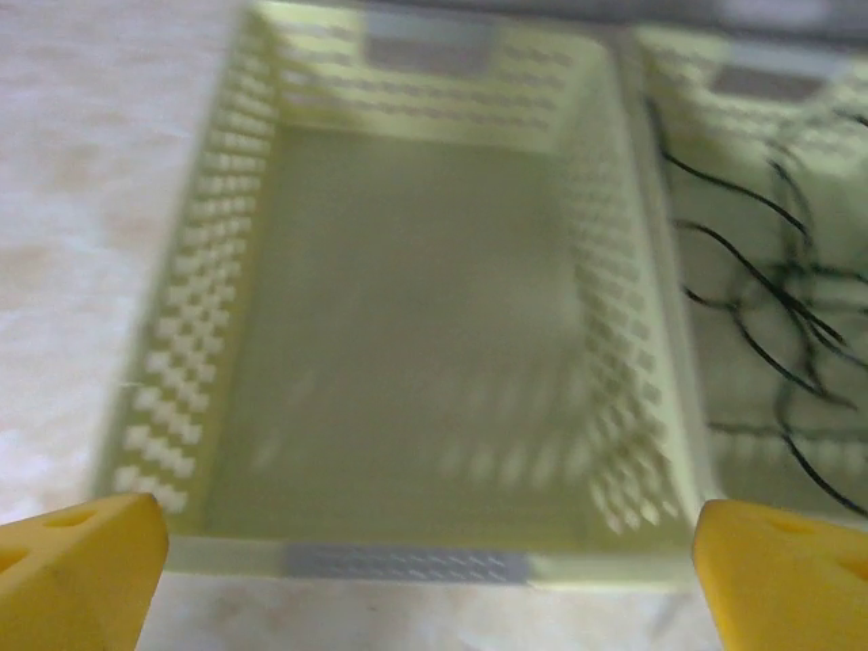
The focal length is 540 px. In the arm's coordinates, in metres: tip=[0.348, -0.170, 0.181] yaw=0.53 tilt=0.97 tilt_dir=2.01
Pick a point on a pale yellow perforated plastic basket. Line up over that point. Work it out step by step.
Pale yellow perforated plastic basket: at (402, 373)
Where the gripper would land: (390, 569)
Error right in the image ≈ 0.009 m
Error up in the image ≈ 0.102 m
Image right, in the arm's axes = (cos(yaw), sin(yaw)) = (cos(0.53), sin(0.53)) = (0.863, 0.506)
Image up, in the arm's axes = (-sin(yaw), cos(yaw)) = (-0.506, 0.863)
Move = error right × image right + error up × image up = 0.009 × (0.863, 0.506) + 0.102 × (-0.506, 0.863) = (-0.044, 0.093) m
Goal = tip + move = (0.348, -0.170) + (-0.044, 0.093) = (0.304, -0.077) m
Distance to move = √((-0.044)² + 0.093²) = 0.103 m
Lined up before moving (within 0.02 m)? 0.103 ≥ 0.02, so no
